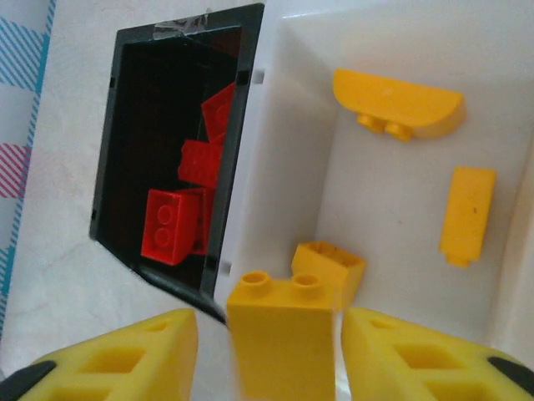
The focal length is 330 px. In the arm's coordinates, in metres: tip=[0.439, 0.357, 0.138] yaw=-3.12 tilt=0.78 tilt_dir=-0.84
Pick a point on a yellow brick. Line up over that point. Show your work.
Yellow brick: at (279, 330)
Spot straight below the gripper: (268, 325)
Error right in the image ≈ 0.004 m
Error up in the image ≈ -0.001 m
Image right, in the arm's axes = (cos(yaw), sin(yaw)) = (cos(-3.12), sin(-3.12)) = (-1.000, -0.022)
Image up, in the arm's axes = (-sin(yaw), cos(yaw)) = (0.022, -1.000)
Move = error right × image right + error up × image up = 0.004 × (-1.000, -0.022) + (-0.001) × (0.022, -1.000) = (-0.004, 0.001) m
New position = tip + move = (0.439, 0.357) + (-0.004, 0.001) = (0.435, 0.358) m
Length of the move = √((-0.004)² + 0.001²) = 0.004 m
Lined up to begin with (within 0.02 m)? 0.004 < 0.02, so yes
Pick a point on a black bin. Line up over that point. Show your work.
Black bin: at (142, 109)
Spot straight below the gripper: (268, 325)
Error right in the image ≈ -0.147 m
Error up in the image ≈ 0.118 m
Image right, in the arm's axes = (cos(yaw), sin(yaw)) = (cos(-3.12), sin(-3.12)) = (-1.000, -0.022)
Image up, in the arm's axes = (-sin(yaw), cos(yaw)) = (0.022, -1.000)
Move = error right × image right + error up × image up = -0.147 × (-1.000, -0.022) + 0.118 × (0.022, -1.000) = (0.150, -0.115) m
New position = tip + move = (0.439, 0.357) + (0.150, -0.115) = (0.589, 0.242) m
Length of the move = √(0.150² + (-0.115)²) = 0.189 m
Lined up to begin with (within 0.02 m)? 0.189 ≥ 0.02, so no
